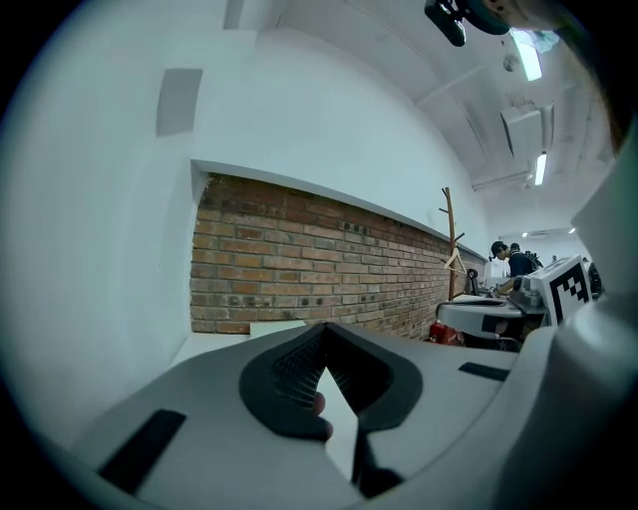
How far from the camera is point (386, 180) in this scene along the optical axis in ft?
2.603

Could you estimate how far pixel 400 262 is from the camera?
102.8cm

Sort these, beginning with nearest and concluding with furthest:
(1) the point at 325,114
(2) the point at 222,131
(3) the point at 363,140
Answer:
1. (2) the point at 222,131
2. (1) the point at 325,114
3. (3) the point at 363,140

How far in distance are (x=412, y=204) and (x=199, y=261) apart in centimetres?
122.5

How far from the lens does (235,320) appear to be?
55.1 centimetres

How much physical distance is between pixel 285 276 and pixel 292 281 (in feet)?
0.132

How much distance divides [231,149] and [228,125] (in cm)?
12.6

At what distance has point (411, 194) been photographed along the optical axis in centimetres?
91.2

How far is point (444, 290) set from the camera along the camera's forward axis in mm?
1399

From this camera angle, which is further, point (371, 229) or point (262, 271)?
point (371, 229)

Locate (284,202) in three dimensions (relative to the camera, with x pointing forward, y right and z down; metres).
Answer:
(0.678, -0.166, -0.232)

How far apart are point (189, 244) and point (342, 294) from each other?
744mm

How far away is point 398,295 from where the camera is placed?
3.269ft

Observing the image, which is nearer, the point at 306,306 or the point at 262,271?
the point at 262,271

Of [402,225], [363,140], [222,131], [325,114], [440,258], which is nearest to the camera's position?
[222,131]

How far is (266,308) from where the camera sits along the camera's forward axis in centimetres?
61.4

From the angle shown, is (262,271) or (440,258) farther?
(440,258)

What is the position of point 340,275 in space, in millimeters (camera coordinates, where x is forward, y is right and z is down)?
(791, 108, 125)

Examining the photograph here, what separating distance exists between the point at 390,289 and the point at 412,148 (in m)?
1.168

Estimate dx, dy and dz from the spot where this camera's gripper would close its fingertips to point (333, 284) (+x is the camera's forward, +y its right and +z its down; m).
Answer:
(0.659, 0.061, 0.115)

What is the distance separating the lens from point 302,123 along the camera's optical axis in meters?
0.567

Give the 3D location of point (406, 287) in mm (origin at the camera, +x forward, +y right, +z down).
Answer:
(1046, 657, 271)

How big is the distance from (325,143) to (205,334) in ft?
3.228

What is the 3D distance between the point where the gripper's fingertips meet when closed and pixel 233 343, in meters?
0.574

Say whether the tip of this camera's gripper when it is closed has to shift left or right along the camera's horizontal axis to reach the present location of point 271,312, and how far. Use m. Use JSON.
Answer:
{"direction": "left", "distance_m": 0.221}

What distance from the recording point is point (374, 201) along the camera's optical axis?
0.732 m

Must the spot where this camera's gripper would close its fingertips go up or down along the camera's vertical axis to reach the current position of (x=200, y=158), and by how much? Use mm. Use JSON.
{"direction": "up", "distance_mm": 377}
